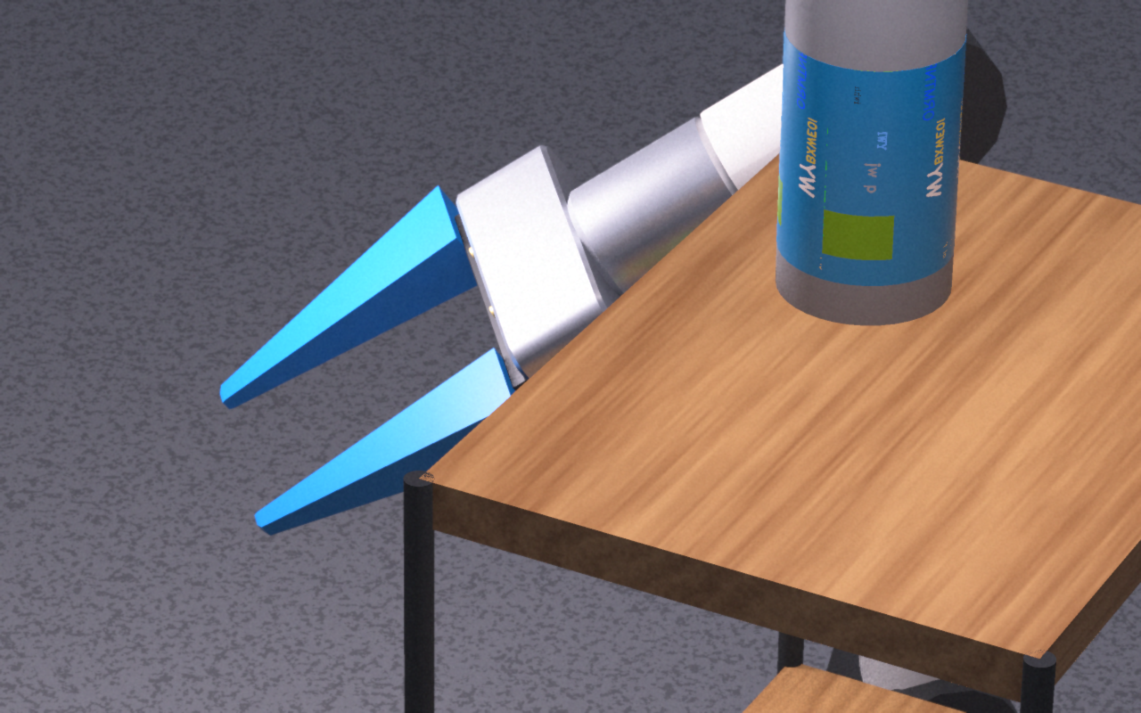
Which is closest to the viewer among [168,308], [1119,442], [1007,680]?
[1007,680]

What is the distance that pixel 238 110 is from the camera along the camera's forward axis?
2.859m

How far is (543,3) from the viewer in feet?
9.795

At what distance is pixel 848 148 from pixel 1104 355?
109 millimetres

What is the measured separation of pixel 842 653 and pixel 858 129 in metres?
0.504

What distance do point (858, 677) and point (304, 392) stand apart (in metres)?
0.565

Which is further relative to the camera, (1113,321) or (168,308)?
(168,308)

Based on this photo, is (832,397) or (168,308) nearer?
(832,397)

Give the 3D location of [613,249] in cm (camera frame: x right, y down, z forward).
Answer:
(1.6, -4.0, 190.3)

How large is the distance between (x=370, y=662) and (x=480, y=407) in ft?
1.613

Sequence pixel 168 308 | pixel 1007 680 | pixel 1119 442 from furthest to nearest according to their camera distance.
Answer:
1. pixel 168 308
2. pixel 1119 442
3. pixel 1007 680

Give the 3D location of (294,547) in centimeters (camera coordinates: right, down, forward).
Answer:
(-13.3, 9.2, 245.2)

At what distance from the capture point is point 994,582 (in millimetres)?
1542

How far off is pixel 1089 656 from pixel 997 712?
320mm

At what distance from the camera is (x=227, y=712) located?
91.60 inches

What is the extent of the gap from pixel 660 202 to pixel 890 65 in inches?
10.89

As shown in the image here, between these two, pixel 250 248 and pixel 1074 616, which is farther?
pixel 250 248

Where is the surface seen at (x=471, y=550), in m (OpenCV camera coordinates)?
(-0.048, 0.094, 2.452)

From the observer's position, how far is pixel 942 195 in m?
1.669

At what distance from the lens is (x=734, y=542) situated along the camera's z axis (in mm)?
1560

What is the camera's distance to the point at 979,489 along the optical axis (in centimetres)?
158.9

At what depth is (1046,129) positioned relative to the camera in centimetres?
285.1

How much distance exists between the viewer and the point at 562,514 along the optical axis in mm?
1573
